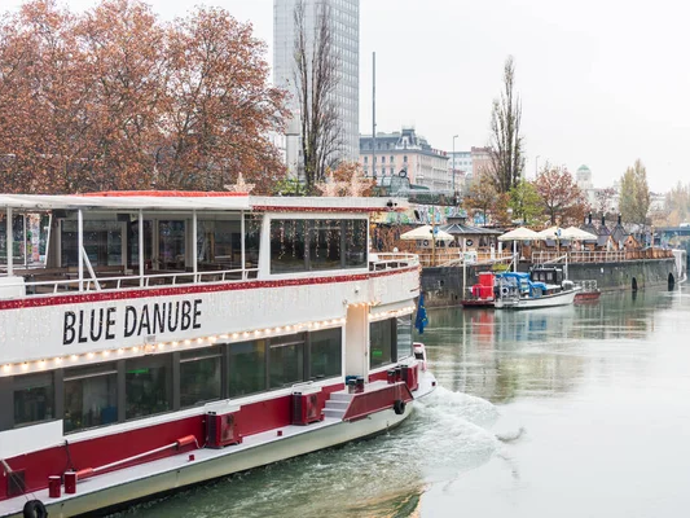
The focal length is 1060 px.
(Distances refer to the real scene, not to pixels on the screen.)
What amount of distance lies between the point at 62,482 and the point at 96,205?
169 inches

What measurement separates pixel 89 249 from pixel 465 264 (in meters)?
45.3

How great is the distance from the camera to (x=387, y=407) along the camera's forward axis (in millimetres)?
23348

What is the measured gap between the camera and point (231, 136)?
144 feet

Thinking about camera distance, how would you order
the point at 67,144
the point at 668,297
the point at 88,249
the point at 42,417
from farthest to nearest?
1. the point at 668,297
2. the point at 67,144
3. the point at 88,249
4. the point at 42,417

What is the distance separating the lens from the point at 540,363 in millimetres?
38490

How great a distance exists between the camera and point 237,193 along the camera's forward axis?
1997cm

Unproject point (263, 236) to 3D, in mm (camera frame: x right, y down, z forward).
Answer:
(-1553, -432, 20276)

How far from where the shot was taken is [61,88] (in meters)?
39.6

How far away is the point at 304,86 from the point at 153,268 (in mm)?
36452

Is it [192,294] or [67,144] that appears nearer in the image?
[192,294]

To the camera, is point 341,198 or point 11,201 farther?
point 341,198

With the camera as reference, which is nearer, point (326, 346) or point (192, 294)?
point (192, 294)

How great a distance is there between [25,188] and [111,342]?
77.2 feet

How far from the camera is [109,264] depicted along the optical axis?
20383 mm

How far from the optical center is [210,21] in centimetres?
4381

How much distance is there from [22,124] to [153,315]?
22.7 metres

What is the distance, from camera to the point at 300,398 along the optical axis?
2066cm

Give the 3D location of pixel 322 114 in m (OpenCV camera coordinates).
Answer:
(-1.16, -7.64, 56.24)

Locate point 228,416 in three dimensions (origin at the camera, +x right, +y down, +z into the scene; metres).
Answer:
(-2.06, 2.78, 18.80)

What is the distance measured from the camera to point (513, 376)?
116 ft

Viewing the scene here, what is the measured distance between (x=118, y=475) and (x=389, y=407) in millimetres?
7984

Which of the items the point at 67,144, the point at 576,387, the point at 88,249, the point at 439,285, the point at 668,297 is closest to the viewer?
the point at 88,249
